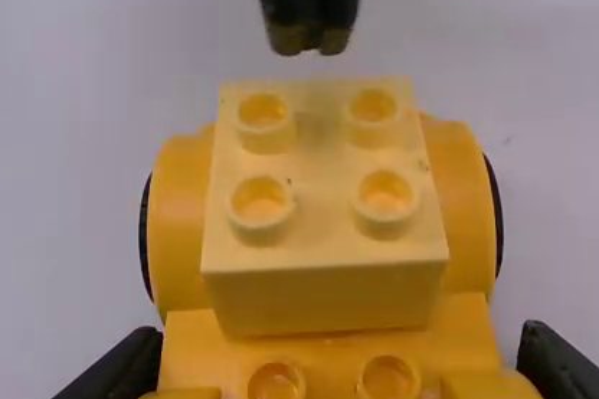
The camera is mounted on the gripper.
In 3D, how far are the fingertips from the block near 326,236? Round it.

Approx. 0.03 metres.

